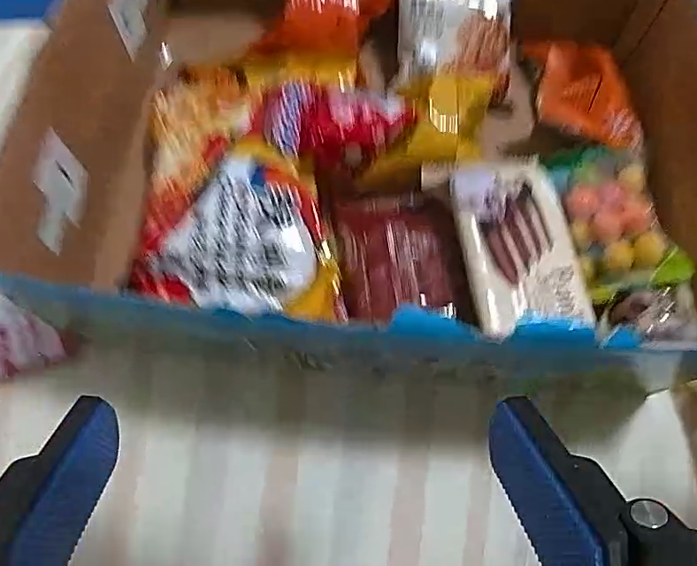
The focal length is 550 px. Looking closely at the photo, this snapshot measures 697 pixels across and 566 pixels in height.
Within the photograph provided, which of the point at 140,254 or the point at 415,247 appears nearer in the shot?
the point at 140,254

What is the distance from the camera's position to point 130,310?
0.19 metres

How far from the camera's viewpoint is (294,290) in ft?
0.82

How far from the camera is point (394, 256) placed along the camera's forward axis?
0.920 ft

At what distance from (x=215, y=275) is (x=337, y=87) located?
12.0 cm

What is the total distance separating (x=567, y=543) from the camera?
0.256 feet

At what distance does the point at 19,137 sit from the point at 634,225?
0.30 meters

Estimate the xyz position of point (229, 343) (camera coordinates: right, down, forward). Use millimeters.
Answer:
(-51, 27, 230)

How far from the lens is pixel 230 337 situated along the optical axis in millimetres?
214

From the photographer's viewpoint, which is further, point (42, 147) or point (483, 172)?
point (483, 172)

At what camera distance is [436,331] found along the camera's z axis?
6.49 inches

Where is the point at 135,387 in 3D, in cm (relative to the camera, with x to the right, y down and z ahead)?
(-10.9, 5.6, 26.4)

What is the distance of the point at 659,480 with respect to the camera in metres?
0.26

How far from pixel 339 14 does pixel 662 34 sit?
0.670 feet

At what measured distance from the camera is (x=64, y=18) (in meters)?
0.22

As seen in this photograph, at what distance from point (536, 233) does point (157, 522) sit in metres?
0.24

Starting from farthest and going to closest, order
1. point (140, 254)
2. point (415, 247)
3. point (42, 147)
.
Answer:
point (415, 247)
point (140, 254)
point (42, 147)

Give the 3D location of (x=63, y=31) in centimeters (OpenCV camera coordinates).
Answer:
(-13.8, -12.3, 21.8)

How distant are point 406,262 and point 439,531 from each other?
13.9cm

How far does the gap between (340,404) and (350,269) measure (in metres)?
0.07

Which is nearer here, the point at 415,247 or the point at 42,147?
the point at 42,147

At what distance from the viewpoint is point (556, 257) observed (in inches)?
10.22

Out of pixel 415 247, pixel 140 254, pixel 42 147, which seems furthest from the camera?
pixel 415 247
